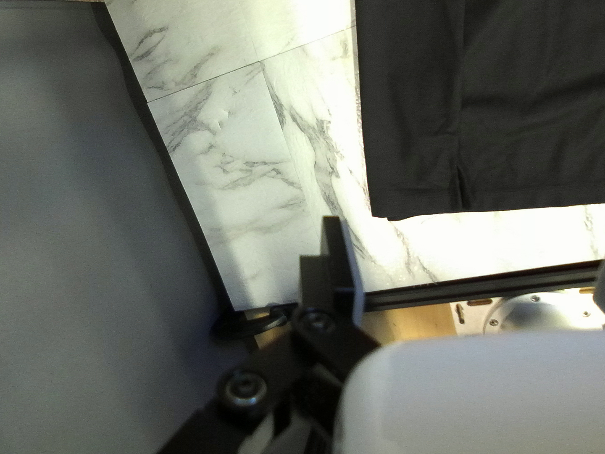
the black rail seen at (482,285) to the point at (405,38) depth separation: 0.089 m.
closest to lens, the point at (18,50) or the point at (177,394): The point at (18,50).
depth reading for the point at (227,317): 0.666 m.
